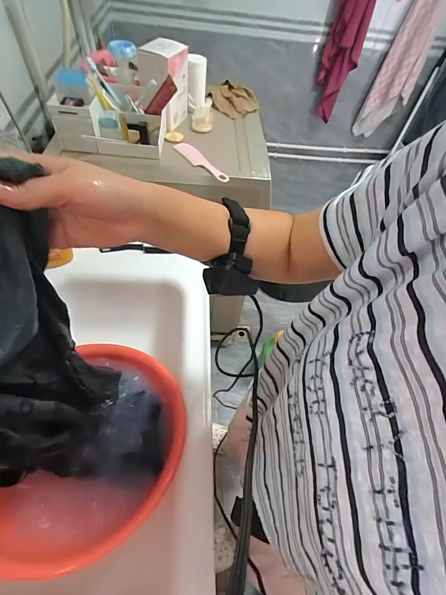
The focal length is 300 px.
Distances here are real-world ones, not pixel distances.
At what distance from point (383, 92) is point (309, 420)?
7.323ft

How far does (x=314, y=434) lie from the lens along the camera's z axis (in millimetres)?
230

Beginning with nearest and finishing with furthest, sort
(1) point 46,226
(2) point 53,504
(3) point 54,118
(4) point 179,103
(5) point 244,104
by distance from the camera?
(1) point 46,226, (2) point 53,504, (3) point 54,118, (4) point 179,103, (5) point 244,104

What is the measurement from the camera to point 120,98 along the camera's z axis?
80.4 centimetres

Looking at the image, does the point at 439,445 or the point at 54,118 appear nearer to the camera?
the point at 439,445

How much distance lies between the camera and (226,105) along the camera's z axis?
38.49 inches

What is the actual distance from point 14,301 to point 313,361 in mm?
241

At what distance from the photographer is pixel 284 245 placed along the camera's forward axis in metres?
0.360

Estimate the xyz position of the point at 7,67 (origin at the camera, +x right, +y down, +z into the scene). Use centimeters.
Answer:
(-54.8, -58.6, 76.5)

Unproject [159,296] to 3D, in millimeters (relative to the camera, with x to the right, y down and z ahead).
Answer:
(-162, -4, 761)

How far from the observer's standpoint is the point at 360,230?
27.3 centimetres

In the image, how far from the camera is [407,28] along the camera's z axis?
157.2 centimetres

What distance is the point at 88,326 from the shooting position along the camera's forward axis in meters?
0.744

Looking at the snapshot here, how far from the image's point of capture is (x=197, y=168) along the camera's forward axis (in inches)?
31.44

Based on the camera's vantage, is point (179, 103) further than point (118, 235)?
Yes

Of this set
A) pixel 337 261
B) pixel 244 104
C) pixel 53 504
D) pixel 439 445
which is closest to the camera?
pixel 439 445

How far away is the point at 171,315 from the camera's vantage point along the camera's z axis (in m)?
0.792

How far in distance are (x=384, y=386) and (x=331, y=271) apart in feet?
0.639

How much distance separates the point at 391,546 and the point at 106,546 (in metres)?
0.390

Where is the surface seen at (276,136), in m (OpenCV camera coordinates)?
(0.352, -1.059, 1.977)

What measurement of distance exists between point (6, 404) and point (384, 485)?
0.994 feet

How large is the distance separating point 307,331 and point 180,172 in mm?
637
